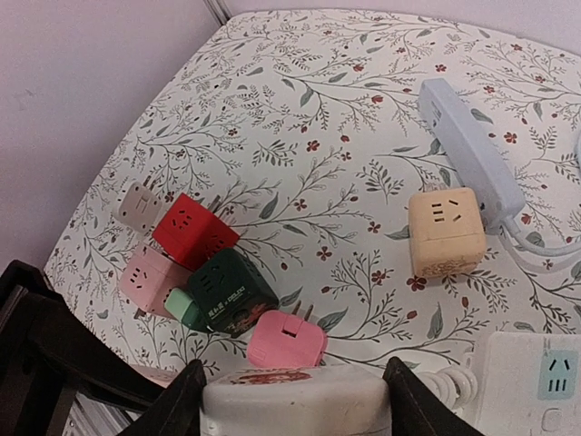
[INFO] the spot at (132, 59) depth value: 526 mm
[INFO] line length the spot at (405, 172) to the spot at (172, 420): 304 mm
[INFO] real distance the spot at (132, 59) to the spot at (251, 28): 258 mm
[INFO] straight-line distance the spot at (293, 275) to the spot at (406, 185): 145 mm
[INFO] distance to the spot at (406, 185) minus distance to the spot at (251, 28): -259 mm
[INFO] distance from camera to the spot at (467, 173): 258 mm
